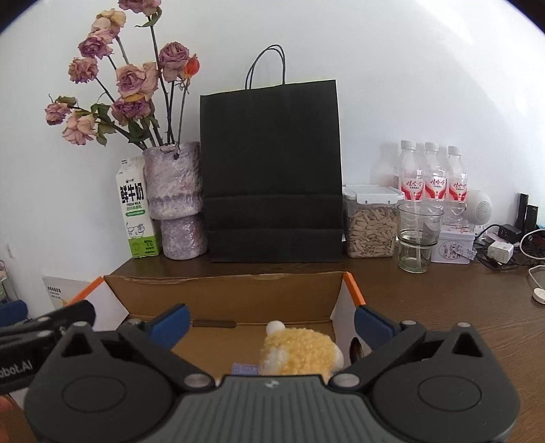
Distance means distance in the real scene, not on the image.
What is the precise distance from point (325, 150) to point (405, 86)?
0.928ft

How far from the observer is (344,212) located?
454 millimetres

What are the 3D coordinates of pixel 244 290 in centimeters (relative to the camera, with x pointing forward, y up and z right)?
(29.2, -5.1, -3.4)

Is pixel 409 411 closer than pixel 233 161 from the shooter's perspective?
Yes

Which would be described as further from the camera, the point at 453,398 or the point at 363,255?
the point at 363,255

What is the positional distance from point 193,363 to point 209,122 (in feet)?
1.300

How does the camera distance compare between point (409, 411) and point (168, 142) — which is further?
point (168, 142)

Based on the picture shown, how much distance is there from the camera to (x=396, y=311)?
0.309m

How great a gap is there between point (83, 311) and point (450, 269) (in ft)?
1.724

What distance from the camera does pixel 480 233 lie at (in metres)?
0.458

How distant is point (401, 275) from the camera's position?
397 millimetres

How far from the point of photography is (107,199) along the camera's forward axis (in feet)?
2.033

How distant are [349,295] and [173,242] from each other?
1.295 feet

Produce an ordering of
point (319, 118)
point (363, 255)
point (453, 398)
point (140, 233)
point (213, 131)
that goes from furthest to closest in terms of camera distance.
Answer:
1. point (140, 233)
2. point (363, 255)
3. point (213, 131)
4. point (319, 118)
5. point (453, 398)

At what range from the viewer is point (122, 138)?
1.798 ft

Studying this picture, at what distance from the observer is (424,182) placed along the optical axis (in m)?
0.454

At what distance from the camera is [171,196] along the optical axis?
457 mm

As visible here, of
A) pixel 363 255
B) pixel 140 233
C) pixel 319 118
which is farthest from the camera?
pixel 140 233

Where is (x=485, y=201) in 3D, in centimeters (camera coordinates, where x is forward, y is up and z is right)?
(42.0, 10.2, 48.5)

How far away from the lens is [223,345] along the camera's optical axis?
0.910 feet

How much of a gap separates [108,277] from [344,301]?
31.1cm

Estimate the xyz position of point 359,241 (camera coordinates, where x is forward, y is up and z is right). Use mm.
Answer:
(457, 8, 161)

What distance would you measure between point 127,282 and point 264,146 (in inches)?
12.40
